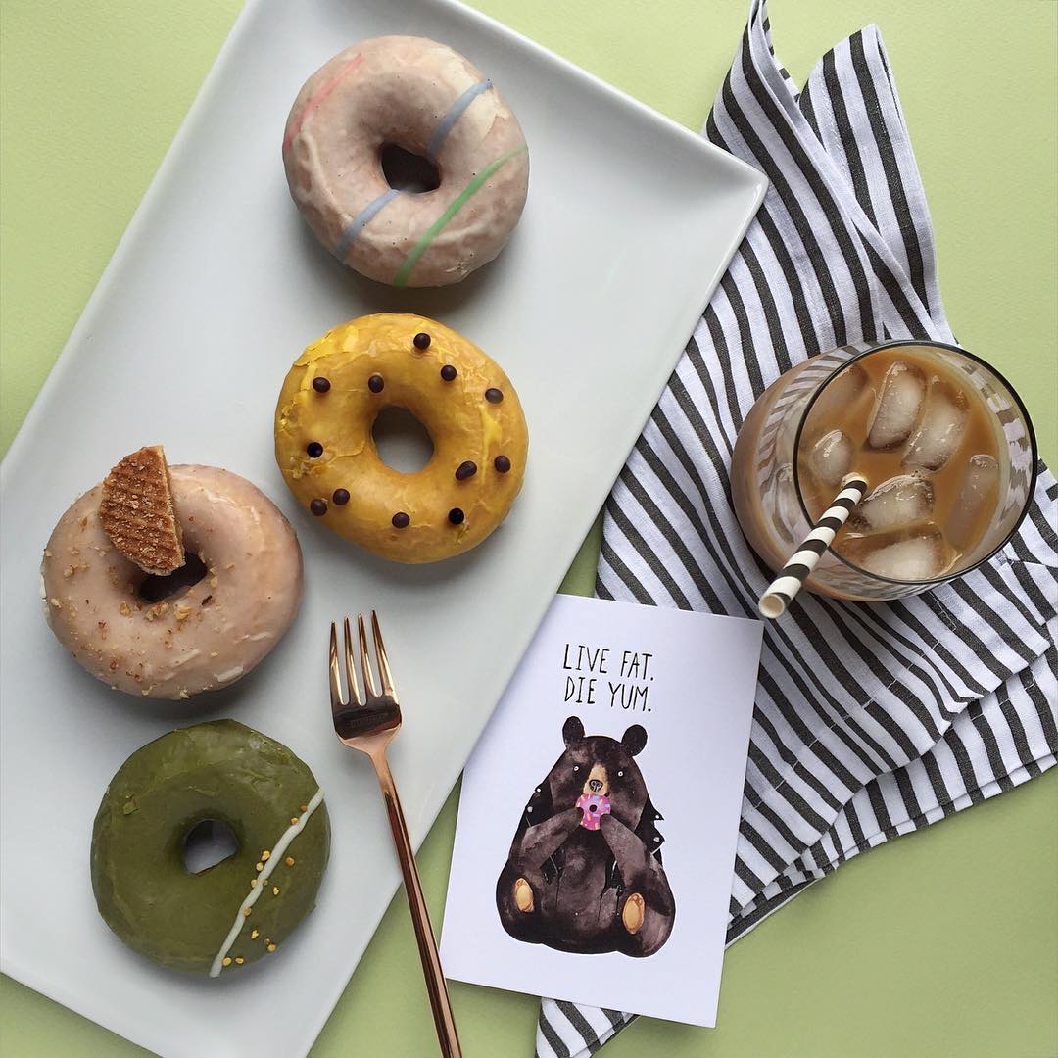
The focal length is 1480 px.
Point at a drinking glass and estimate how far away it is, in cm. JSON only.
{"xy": [782, 483], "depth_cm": 49.6}
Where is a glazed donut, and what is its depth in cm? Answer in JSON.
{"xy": [189, 617], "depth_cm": 51.7}
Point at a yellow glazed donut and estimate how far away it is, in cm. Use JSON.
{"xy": [430, 396], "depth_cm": 52.0}
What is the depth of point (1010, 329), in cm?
56.6
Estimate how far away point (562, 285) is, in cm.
54.9
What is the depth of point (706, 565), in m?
0.55
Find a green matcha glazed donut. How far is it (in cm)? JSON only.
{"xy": [227, 888], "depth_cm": 52.8}
